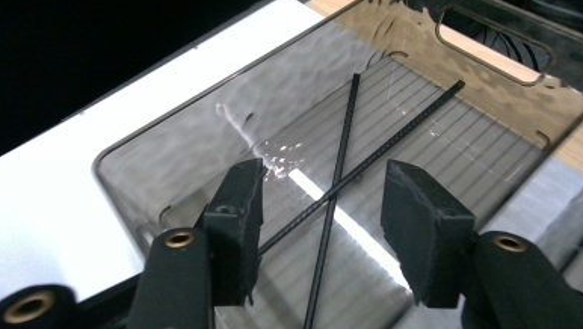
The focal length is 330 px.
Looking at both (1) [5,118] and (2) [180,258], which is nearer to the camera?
(2) [180,258]

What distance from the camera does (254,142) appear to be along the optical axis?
0.841 feet

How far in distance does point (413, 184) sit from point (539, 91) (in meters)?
0.204

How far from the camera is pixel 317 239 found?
8.51 inches

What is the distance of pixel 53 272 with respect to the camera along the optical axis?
22.6 centimetres

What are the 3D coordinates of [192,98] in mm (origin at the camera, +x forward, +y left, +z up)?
(194, 59, 39)

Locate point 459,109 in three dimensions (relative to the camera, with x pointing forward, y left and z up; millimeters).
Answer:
(258, -133, 44)

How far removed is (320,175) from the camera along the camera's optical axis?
241mm

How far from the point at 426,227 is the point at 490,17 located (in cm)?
21.2

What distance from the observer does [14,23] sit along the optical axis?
1.295 feet

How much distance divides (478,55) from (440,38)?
0.108ft

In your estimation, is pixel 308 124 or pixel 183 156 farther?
pixel 308 124

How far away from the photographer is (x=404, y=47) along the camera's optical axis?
0.293 m

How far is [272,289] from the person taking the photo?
0.203m

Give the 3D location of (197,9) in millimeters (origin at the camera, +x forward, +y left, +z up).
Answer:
(559, 162, 267)

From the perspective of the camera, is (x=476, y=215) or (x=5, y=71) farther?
(x=5, y=71)

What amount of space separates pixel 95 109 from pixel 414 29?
0.967 feet

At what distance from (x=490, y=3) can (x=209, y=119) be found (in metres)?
0.200

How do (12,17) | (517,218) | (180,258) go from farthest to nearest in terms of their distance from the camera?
(12,17) → (517,218) → (180,258)

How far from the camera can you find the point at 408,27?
27.7 cm

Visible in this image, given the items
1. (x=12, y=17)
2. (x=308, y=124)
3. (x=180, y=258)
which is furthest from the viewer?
(x=12, y=17)

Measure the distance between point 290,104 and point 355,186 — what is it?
8.1 cm

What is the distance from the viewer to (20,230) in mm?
245
